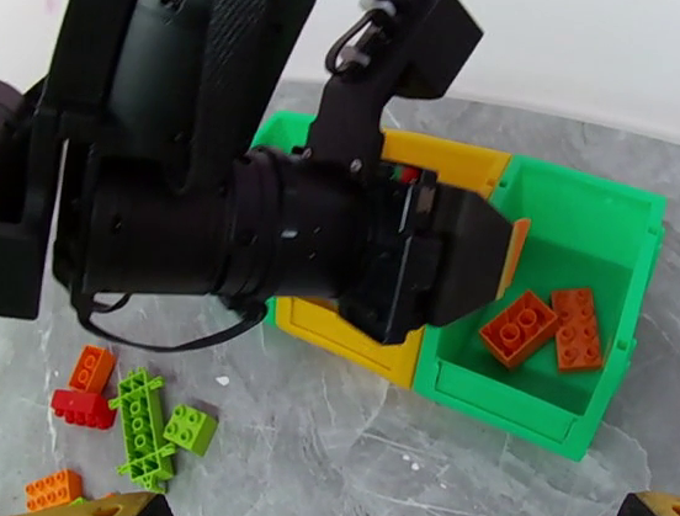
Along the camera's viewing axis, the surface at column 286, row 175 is 7.0 in out.
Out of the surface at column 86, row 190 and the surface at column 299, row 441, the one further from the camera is the surface at column 299, row 441.
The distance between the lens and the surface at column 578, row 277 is 14.6 in.
